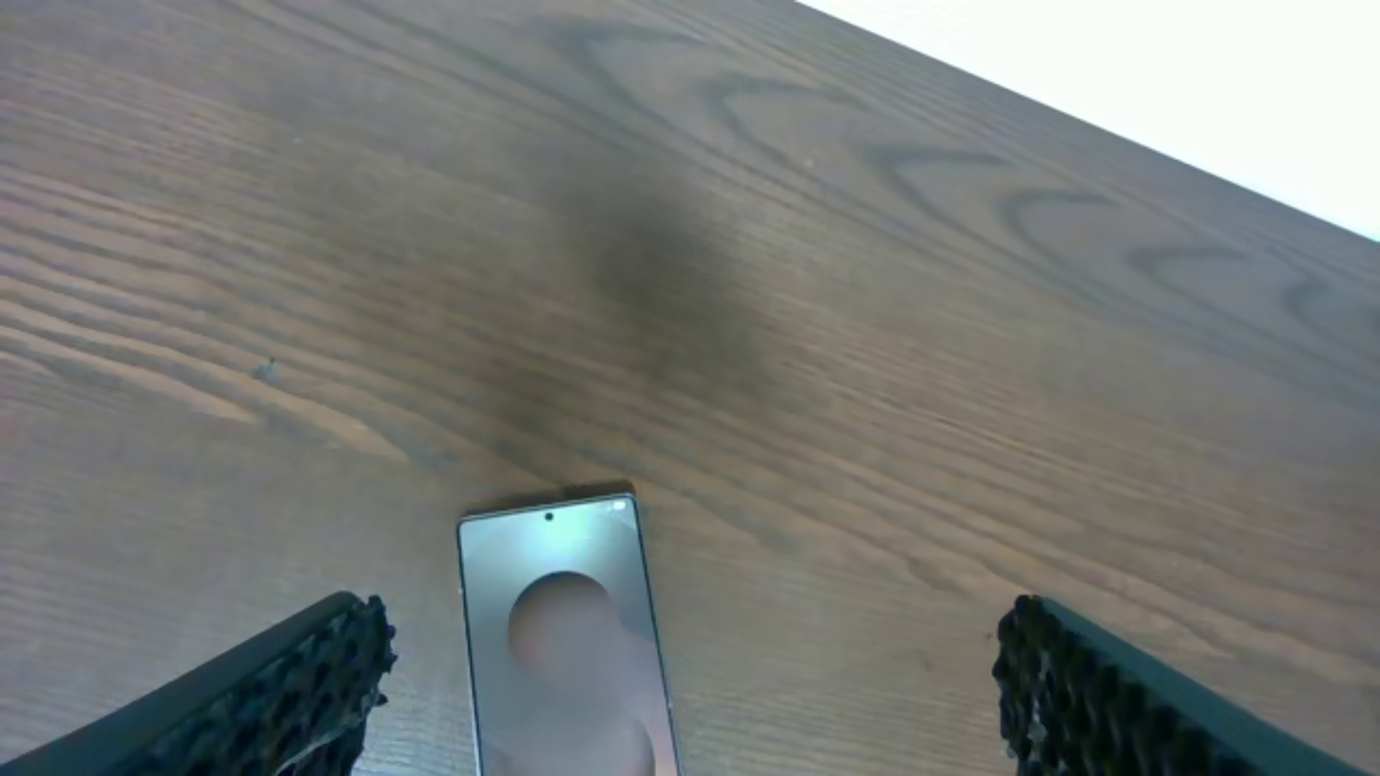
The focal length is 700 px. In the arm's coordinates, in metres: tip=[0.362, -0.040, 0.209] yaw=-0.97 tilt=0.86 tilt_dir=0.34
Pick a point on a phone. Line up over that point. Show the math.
Phone: at (568, 669)
Where the gripper would land: (539, 647)
Gap right in the image ≈ 0.013 m
Gap up in the image ≈ -0.008 m
Image right, in the arm's axes = (cos(yaw), sin(yaw)) = (cos(-0.97), sin(-0.97)) = (0.565, -0.825)
Image up, in the arm's axes = (-sin(yaw), cos(yaw)) = (0.825, 0.565)
Move = gap right · image right + gap up · image up = 0.013 · (0.565, -0.825) + (-0.008) · (0.825, 0.565) = (0.001, -0.015) m
Goal = tip + move = (0.362, -0.040) + (0.001, -0.015) = (0.363, -0.055) m
Length of the move = √(0.001² + (-0.015)²) = 0.015 m
Lined up to begin with (within 0.02 m)? 0.015 < 0.02, so yes
